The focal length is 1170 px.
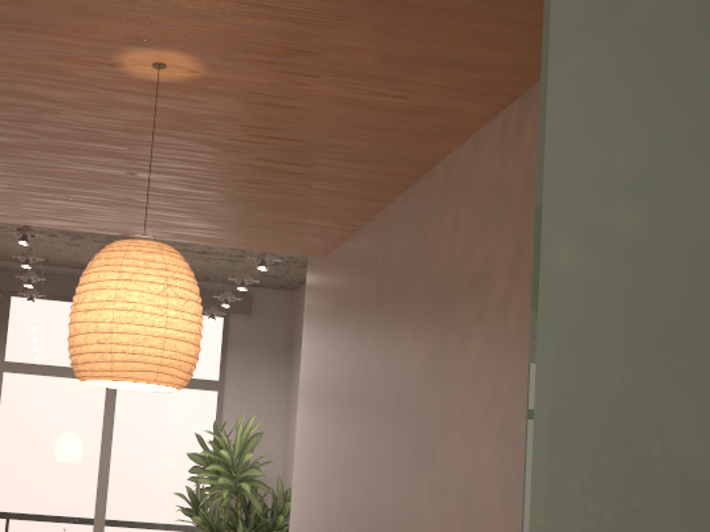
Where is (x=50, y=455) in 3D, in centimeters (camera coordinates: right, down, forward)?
(-270, 169, 1011)

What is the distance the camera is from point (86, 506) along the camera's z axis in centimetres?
1012

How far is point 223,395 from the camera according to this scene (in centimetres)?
1060

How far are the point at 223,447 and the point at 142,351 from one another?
5.72 m

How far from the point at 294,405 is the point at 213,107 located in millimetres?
6555

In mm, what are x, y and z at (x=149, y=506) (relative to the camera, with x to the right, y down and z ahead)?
(-1841, 2154, 10257)

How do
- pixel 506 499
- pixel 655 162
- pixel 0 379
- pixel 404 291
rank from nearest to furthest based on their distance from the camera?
pixel 655 162, pixel 506 499, pixel 404 291, pixel 0 379

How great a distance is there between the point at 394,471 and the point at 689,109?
3845 mm

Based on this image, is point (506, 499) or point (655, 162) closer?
point (655, 162)

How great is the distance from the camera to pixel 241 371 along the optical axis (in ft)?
35.1

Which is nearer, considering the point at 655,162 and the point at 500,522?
the point at 655,162

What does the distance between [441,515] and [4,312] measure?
7.02m

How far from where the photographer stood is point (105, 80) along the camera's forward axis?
3.88 metres

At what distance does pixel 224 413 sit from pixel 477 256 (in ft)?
22.5

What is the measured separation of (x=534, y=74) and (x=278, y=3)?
88 cm

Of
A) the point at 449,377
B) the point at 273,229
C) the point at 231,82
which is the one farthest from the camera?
the point at 273,229

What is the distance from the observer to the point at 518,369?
3.61m

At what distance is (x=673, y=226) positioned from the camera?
1.00 metres

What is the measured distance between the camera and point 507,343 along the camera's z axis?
3718 mm

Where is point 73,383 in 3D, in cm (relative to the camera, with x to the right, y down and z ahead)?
(-253, 105, 1028)

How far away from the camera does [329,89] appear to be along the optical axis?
3880 mm

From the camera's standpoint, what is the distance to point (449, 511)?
13.3 ft
